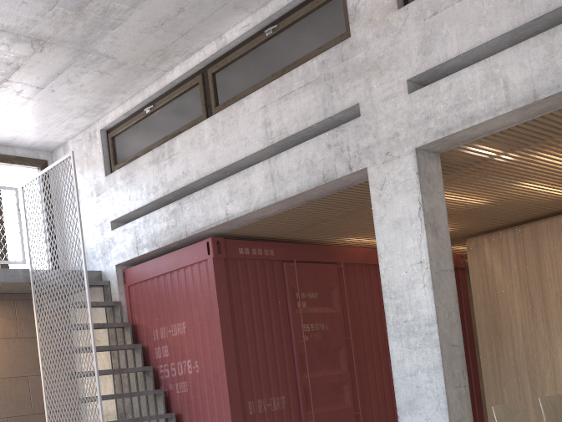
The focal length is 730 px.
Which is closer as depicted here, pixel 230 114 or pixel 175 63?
pixel 230 114

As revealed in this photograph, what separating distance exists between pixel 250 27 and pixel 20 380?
17.4 feet

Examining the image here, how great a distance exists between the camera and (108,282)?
377 inches

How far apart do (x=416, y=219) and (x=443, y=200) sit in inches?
13.8

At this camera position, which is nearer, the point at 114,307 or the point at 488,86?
the point at 488,86

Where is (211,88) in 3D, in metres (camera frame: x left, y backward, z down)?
(0.72, -8.28, -1.27)

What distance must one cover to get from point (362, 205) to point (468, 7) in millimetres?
2554

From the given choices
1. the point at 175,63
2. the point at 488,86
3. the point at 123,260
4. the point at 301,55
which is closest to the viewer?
the point at 488,86

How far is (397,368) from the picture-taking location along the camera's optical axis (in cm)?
597

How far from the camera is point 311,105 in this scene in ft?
22.9

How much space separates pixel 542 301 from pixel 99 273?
5744 millimetres

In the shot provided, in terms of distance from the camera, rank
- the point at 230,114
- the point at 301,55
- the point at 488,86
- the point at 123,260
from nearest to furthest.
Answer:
the point at 488,86, the point at 301,55, the point at 230,114, the point at 123,260

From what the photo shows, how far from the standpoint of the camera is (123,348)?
8814 millimetres

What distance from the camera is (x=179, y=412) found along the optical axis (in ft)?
27.9

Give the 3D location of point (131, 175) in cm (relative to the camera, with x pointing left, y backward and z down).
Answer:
(180, -929, -39)

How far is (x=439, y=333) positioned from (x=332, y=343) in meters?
3.44

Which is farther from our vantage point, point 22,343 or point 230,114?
point 22,343

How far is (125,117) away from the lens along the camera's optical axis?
31.5 feet

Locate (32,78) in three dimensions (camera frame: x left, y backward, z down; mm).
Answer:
(2681, -8637, -1380)

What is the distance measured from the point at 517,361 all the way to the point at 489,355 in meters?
0.43

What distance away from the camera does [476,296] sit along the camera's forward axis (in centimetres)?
995

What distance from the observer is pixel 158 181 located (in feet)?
29.0

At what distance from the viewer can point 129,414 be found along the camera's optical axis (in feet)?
29.9
